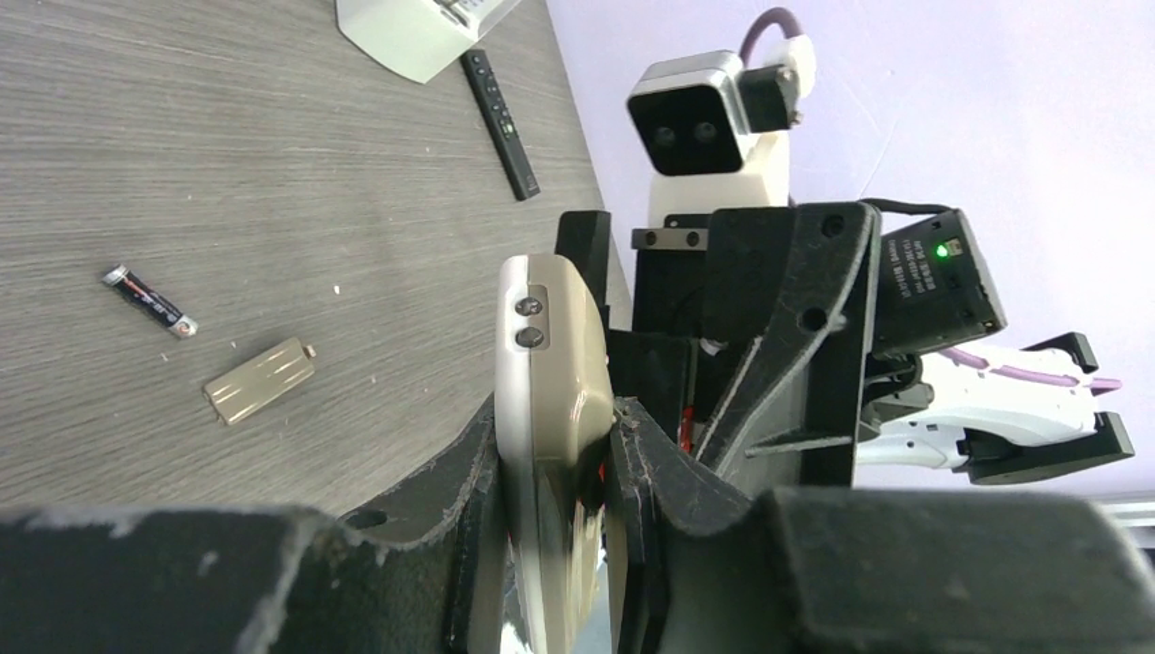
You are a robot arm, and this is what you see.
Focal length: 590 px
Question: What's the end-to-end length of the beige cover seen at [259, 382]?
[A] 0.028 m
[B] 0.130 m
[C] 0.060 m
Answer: [C]

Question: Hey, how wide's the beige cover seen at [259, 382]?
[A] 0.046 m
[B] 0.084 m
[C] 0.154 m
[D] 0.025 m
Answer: [D]

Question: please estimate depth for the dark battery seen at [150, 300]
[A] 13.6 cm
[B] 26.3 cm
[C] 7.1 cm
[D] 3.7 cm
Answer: [B]

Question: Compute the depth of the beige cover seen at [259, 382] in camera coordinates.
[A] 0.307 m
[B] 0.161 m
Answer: [A]

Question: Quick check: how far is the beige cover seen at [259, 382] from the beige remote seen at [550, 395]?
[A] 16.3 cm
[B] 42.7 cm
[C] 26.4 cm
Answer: [C]

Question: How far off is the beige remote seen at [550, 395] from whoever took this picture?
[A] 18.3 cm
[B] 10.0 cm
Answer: [B]

